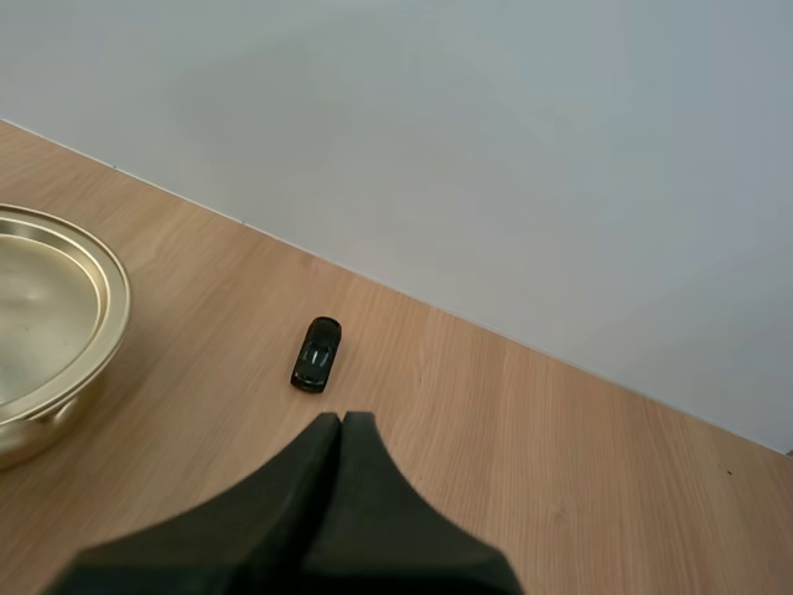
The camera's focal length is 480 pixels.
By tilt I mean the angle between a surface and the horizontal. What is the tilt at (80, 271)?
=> 13°
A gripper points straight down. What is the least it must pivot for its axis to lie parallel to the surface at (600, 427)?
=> 90°
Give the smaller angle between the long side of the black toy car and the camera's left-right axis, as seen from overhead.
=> 81°
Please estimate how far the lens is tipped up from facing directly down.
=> 48°
